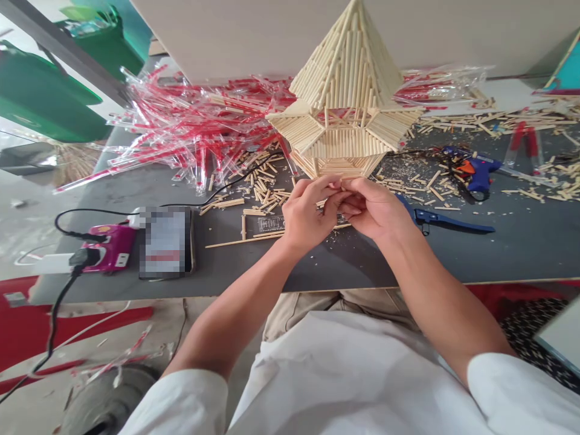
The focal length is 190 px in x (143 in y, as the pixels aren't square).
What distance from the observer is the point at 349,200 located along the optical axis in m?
0.25

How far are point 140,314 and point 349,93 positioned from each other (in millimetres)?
1397

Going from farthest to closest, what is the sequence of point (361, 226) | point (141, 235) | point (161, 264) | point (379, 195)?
point (141, 235)
point (161, 264)
point (361, 226)
point (379, 195)

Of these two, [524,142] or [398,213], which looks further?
[524,142]

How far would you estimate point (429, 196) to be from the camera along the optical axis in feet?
1.05

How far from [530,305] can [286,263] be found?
623mm

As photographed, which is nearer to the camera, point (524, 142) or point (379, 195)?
point (379, 195)

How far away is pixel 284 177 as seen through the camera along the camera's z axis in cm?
39.0

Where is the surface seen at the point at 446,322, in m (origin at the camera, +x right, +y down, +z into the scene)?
(0.191, 0.170, 0.207)

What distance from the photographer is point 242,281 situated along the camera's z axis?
0.873 feet

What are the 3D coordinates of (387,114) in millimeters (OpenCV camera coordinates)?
(147, -206, 269)

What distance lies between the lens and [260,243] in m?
0.34

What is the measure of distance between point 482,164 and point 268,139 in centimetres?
42.9

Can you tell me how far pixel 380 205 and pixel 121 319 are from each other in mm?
1351

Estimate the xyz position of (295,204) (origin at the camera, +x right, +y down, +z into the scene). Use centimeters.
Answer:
(0.8, -2.0, 22.1)

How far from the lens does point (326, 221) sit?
0.790 feet

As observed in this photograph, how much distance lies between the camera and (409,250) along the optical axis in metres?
0.22

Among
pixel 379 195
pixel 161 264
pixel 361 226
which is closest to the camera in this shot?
pixel 379 195

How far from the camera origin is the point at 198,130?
1.395ft

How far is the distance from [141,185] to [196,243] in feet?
0.72

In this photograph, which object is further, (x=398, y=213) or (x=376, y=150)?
(x=376, y=150)

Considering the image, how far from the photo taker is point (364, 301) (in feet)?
1.16

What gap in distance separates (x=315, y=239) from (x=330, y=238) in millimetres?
85
